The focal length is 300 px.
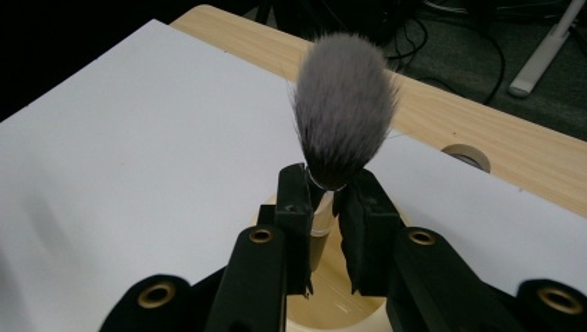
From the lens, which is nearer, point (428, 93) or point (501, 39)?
point (428, 93)

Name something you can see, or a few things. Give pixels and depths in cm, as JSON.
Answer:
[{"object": "fluffy grey-tipped brush", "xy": [342, 109], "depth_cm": 6.7}]

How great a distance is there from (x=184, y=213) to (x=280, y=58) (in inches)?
10.51

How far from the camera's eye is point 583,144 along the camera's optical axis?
0.289 metres

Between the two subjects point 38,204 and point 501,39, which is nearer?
point 38,204

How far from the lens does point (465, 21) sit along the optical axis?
4.612 feet

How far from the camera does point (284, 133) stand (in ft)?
1.112

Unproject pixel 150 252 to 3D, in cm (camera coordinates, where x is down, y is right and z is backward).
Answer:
(8.4, -13.9, -29.2)

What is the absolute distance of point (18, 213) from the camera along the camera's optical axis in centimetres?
35.2

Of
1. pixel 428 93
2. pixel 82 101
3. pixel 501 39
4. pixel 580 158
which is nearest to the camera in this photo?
pixel 580 158

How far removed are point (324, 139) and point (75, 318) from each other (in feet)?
1.053

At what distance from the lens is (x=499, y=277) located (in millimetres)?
223

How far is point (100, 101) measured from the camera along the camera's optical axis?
1.436ft

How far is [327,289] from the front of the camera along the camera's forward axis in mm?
233

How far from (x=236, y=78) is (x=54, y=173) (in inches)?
10.22

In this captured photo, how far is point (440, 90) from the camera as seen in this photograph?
0.357 meters

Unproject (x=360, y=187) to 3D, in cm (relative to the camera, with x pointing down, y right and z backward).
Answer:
(0.6, 2.0, -8.7)

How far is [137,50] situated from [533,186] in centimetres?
56.6
